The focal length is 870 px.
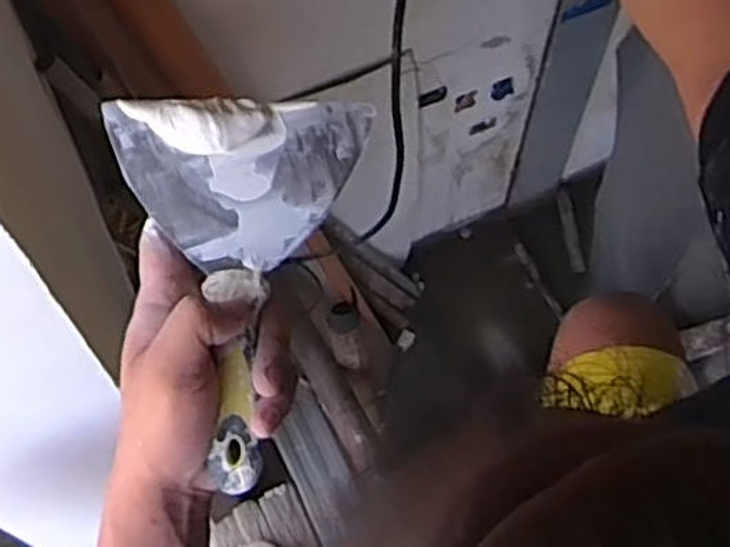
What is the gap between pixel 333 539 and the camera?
4.060ft

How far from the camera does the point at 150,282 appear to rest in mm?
442

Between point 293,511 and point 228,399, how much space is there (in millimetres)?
847

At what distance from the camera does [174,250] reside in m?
0.451

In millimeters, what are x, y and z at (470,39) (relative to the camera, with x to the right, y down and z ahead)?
(304, -676, 2522)

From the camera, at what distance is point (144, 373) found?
414 millimetres

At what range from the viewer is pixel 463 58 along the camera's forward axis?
8.430 feet

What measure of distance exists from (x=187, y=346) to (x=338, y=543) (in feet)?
2.956

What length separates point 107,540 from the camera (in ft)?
1.414

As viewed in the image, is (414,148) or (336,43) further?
(414,148)

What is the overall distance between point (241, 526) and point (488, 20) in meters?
1.778

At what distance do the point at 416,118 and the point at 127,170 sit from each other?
227.6 centimetres

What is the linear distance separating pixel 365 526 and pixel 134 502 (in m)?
0.859

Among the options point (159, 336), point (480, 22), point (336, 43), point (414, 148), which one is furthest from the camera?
point (414, 148)

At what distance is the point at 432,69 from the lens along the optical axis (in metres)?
2.495

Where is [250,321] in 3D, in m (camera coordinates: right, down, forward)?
(-0.059, 0.025, 0.445)

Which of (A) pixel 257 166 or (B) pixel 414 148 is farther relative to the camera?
(B) pixel 414 148

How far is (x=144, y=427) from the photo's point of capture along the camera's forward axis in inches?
16.31

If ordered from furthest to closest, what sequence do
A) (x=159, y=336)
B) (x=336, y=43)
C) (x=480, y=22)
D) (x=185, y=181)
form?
1. (x=480, y=22)
2. (x=336, y=43)
3. (x=185, y=181)
4. (x=159, y=336)

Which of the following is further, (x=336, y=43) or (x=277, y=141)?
(x=336, y=43)

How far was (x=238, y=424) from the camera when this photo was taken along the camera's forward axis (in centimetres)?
43.3

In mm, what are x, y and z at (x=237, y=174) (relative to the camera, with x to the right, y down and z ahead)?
(-68, -53, 458)

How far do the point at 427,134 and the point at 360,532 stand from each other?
1813 millimetres
